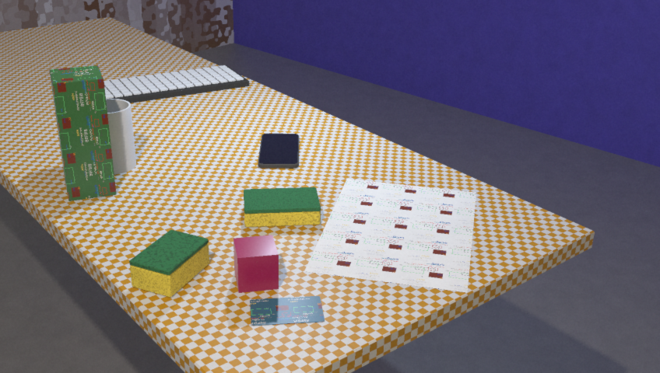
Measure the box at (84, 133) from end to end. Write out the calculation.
Actual size ≈ 19.8 cm
Endpoints: (75, 67), (93, 197)
Size in pixels = sqrt((93 - 75)^2 + (197 - 67)^2) = 131 px
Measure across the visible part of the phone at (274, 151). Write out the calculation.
Actual size ≈ 6.8 cm
Endpoints: (259, 151), (298, 151)
Size in pixels = 298 - 259 = 39 px
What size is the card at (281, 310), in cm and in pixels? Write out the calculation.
Actual size ≈ 8.5 cm
Endpoints: (251, 312), (322, 308)
Size in pixels = sqrt((322 - 251)^2 + (312 - 308)^2) = 71 px
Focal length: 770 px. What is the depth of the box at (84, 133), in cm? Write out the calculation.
Distance from the camera = focal length * actual size / size in pixels = 770 * 19.8 / 131 = 116.4 cm
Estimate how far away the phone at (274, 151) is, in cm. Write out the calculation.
Distance from the camera = focal length * actual size / size in pixels = 770 * 6.8 / 39 = 134.3 cm
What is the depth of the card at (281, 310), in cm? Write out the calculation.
Distance from the camera = focal length * actual size / size in pixels = 770 * 8.5 / 71 = 92.2 cm
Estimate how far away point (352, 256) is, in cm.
103.8
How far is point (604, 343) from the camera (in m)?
2.02
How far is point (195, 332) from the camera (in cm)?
87.9
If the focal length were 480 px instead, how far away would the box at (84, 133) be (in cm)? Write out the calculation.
Distance from the camera = focal length * actual size / size in pixels = 480 * 19.8 / 131 = 72.5 cm
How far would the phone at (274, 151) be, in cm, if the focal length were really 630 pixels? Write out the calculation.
Distance from the camera = focal length * actual size / size in pixels = 630 * 6.8 / 39 = 109.8 cm
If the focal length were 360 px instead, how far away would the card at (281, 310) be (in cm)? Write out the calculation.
Distance from the camera = focal length * actual size / size in pixels = 360 * 8.5 / 71 = 43.1 cm
